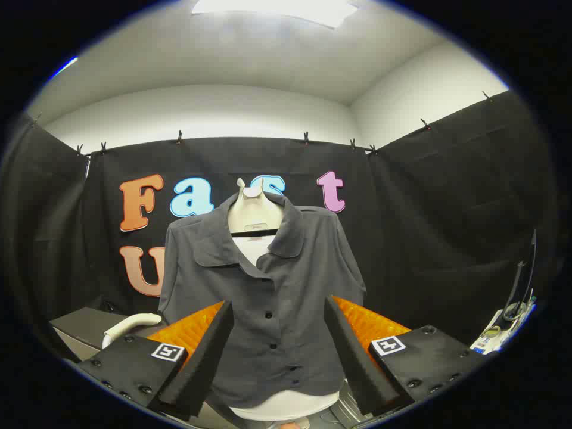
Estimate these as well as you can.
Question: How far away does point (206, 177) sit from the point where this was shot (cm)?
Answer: 106 cm.

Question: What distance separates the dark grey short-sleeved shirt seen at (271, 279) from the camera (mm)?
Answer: 368 mm.

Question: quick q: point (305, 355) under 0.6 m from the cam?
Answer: Yep.

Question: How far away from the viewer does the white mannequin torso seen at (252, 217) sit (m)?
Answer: 0.42 m.

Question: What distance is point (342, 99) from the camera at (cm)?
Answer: 204 cm.

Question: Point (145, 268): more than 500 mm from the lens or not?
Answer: Yep.

